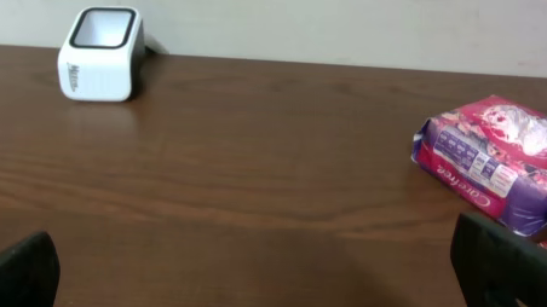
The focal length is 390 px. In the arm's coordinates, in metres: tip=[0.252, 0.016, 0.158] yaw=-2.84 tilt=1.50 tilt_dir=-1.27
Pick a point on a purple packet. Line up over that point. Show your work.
Purple packet: at (514, 160)
Going straight down, the gripper lands: below the image
Error right in the image ≈ 0.220 m
Error up in the image ≈ 0.190 m
Image right, in the arm's axes = (cos(yaw), sin(yaw)) = (cos(-2.84), sin(-2.84)) = (-0.955, -0.297)
Image up, in the arm's axes = (-sin(yaw), cos(yaw)) = (0.297, -0.955)
Move = error right × image right + error up × image up = 0.220 × (-0.955, -0.297) + 0.190 × (0.297, -0.955) = (-0.154, -0.247) m
New position = tip + move = (0.252, 0.016) + (-0.154, -0.247) = (0.098, -0.231) m
Length of the move = √((-0.154)² + (-0.247)²) = 0.291 m
Lined up to begin with (within 0.02 m)? 0.291 ≥ 0.02, so no
